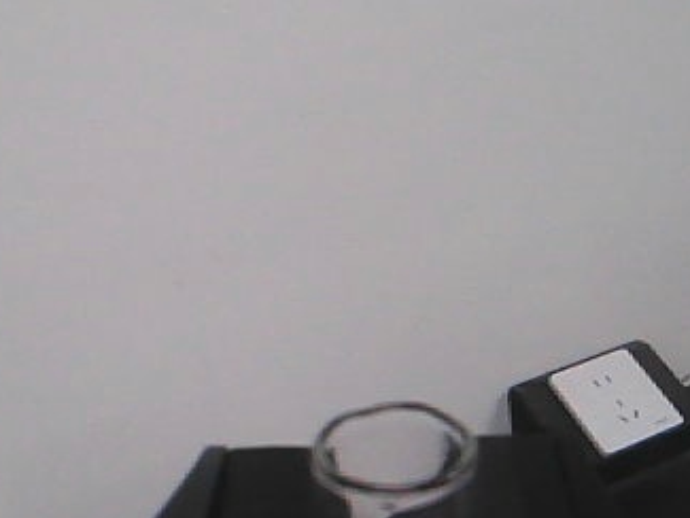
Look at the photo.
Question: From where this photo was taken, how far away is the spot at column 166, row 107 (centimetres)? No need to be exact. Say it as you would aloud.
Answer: Seventy-one centimetres.

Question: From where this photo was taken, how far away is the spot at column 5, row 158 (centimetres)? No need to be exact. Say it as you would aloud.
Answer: Sixty-seven centimetres.

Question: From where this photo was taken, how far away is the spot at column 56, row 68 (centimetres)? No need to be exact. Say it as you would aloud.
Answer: Sixty-seven centimetres.

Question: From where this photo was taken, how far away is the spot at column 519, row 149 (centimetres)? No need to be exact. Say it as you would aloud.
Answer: Eighty-four centimetres.

